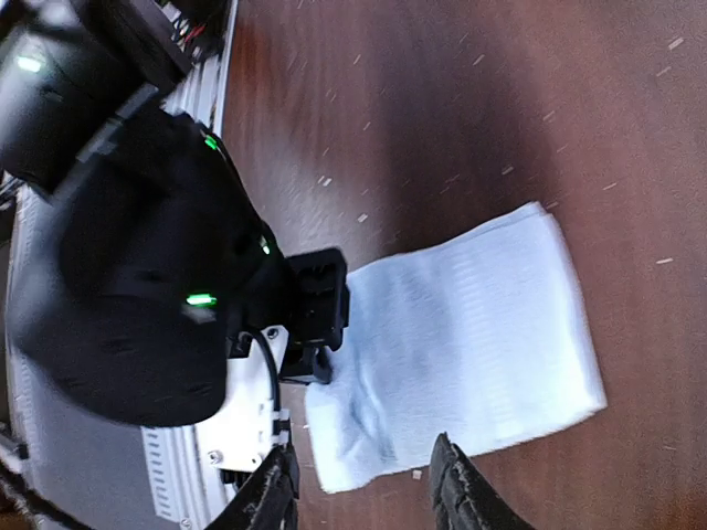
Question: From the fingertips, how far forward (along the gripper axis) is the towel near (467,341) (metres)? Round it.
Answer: around 0.17m

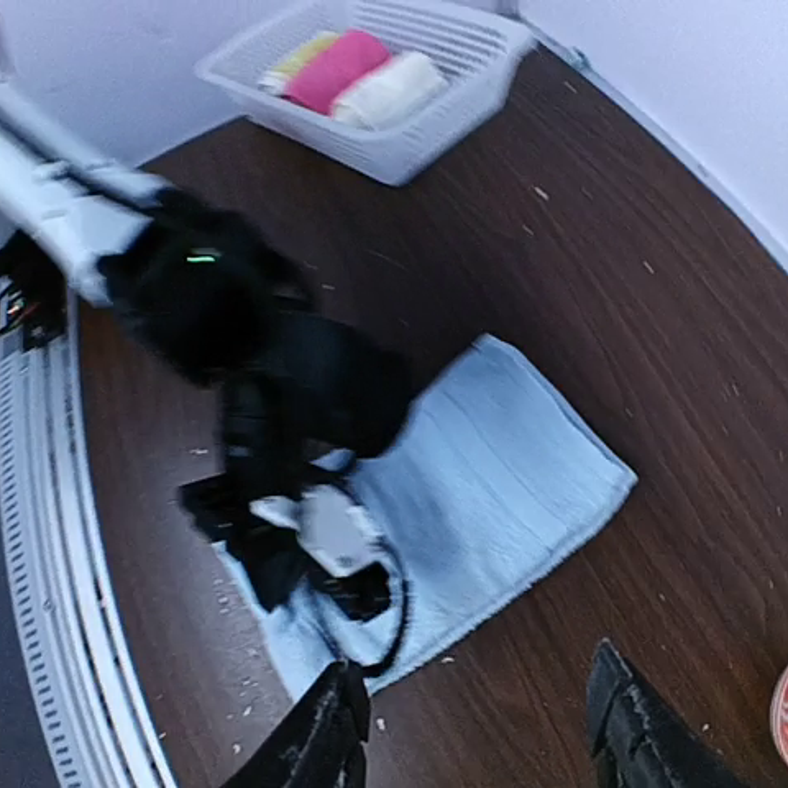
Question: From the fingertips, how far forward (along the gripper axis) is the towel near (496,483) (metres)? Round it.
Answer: around 0.29m

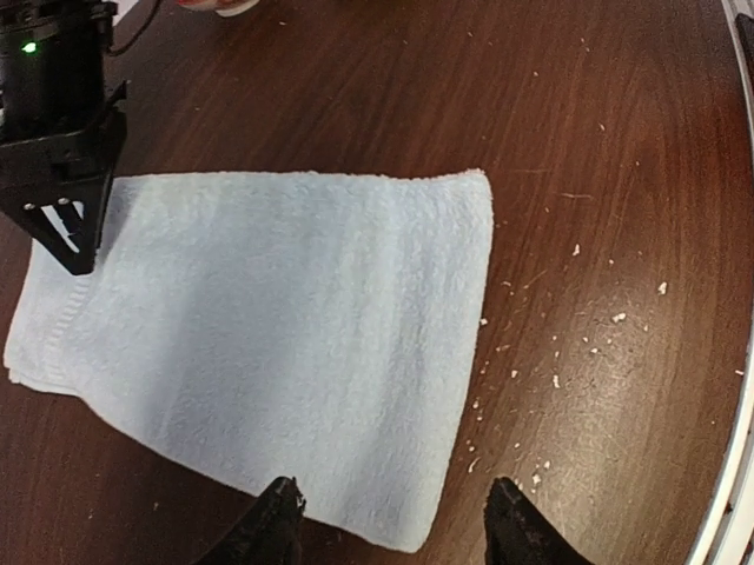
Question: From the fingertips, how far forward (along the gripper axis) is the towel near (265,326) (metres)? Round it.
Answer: around 0.11m

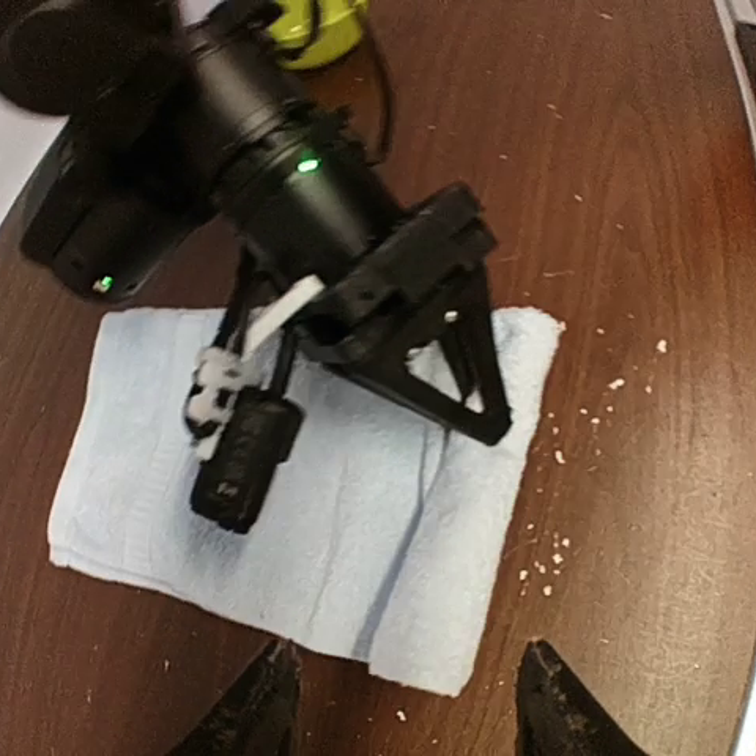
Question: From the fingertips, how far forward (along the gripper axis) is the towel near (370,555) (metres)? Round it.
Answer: around 0.12m

